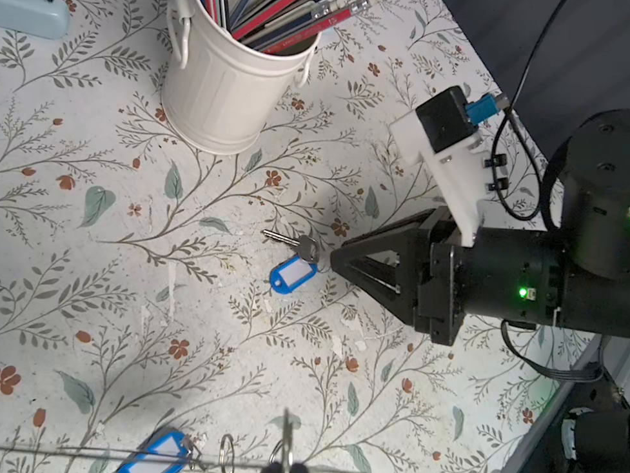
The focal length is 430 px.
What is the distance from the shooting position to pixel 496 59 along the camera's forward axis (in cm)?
67.8

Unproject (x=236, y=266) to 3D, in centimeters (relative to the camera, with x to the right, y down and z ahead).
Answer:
(-6.4, 2.2, 34.3)

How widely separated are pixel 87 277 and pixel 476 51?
2.104ft

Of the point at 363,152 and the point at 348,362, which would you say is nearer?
the point at 348,362

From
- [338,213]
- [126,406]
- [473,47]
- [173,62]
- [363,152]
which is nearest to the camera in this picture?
[126,406]

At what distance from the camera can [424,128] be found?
28.8cm

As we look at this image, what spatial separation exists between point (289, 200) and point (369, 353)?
0.470 feet

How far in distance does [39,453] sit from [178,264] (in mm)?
139

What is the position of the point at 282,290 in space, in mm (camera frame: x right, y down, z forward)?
(-28, 41, 355)

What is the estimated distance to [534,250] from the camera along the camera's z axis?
277 mm

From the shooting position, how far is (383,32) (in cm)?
55.0

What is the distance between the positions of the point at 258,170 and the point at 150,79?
0.383ft

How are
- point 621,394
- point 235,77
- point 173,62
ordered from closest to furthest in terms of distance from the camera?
point 235,77 < point 173,62 < point 621,394

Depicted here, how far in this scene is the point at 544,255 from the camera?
27.5 centimetres

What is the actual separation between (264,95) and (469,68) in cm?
40.3

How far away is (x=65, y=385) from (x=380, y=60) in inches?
17.77

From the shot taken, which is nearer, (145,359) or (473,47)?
(145,359)

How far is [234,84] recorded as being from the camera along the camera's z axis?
0.981 ft

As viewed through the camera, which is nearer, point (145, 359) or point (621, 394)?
point (145, 359)

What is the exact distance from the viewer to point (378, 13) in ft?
1.83

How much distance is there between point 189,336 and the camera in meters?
0.31

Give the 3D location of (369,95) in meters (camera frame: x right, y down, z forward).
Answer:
(0.059, -0.147, 0.495)

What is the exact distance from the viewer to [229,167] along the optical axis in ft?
1.22
